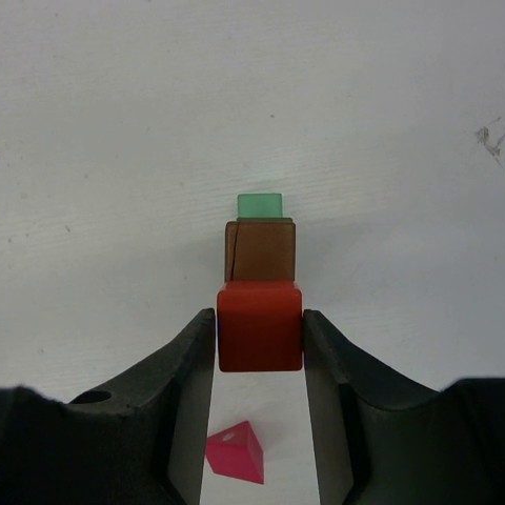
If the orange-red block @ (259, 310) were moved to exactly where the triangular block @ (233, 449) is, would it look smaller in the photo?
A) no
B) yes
B
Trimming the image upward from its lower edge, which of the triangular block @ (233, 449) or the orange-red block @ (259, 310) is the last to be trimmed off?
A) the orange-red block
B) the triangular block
A
